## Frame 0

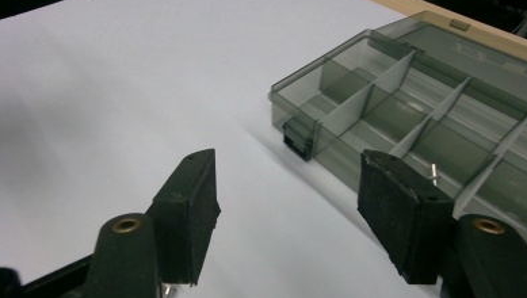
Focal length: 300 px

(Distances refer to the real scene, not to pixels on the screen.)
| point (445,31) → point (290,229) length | 29.8 cm |
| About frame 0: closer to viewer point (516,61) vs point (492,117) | point (492,117) |
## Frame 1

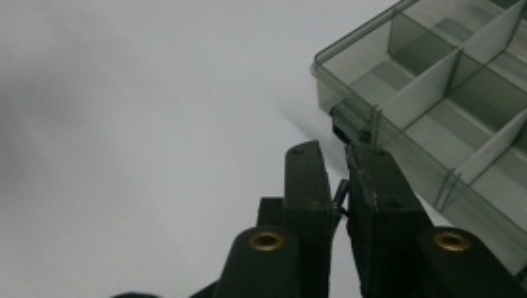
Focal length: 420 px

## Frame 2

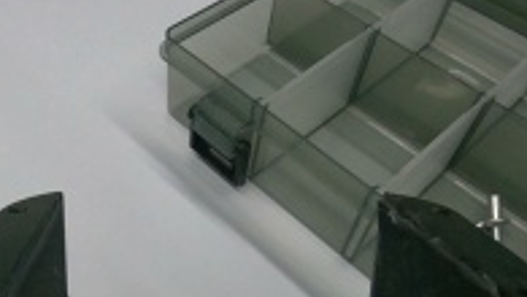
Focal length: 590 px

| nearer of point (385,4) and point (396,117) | point (396,117) |
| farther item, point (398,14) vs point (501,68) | point (501,68) |
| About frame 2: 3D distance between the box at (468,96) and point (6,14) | 20.8 cm |
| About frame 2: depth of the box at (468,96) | 22.0 cm |
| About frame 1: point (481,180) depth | 21.4 cm |
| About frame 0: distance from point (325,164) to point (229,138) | 8.2 cm |
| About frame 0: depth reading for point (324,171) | 22.6 cm |
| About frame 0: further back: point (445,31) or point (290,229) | point (445,31) |
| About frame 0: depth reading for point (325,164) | 22.4 cm |
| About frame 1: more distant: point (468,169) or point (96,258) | point (96,258) |
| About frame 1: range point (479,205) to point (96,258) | 19.0 cm |
